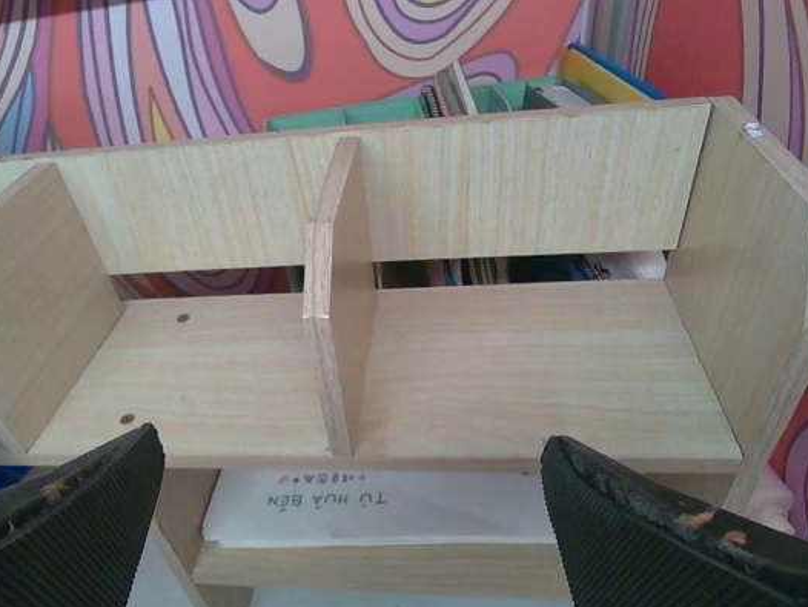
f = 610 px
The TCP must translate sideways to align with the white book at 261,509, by 3 in to the left.
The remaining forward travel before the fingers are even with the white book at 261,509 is 5 in.
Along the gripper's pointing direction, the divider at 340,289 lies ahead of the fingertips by 5 in.
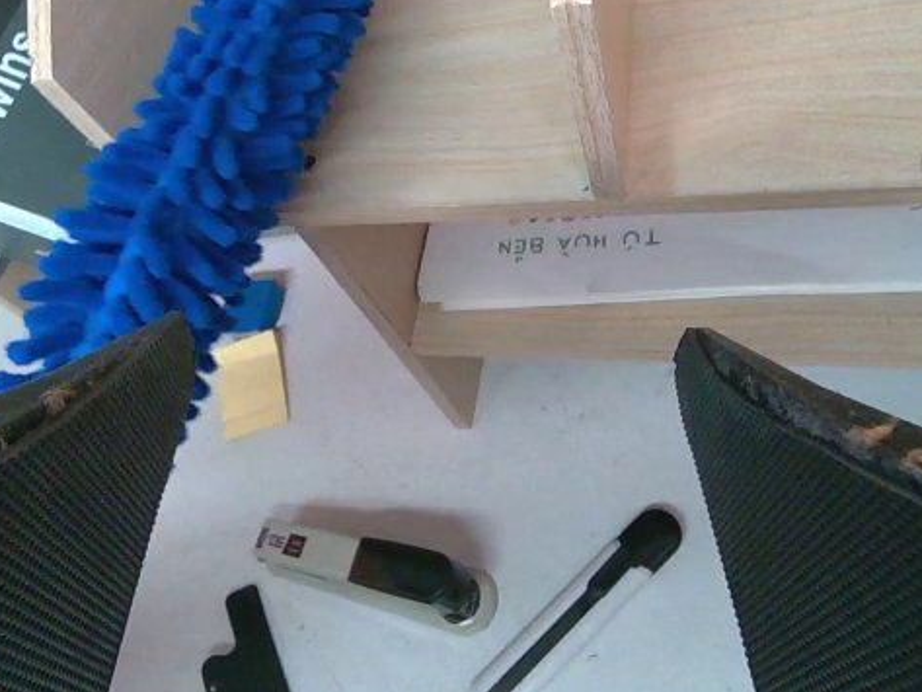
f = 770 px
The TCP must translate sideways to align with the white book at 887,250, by 8 in to the right.
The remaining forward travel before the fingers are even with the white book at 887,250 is 5 in.
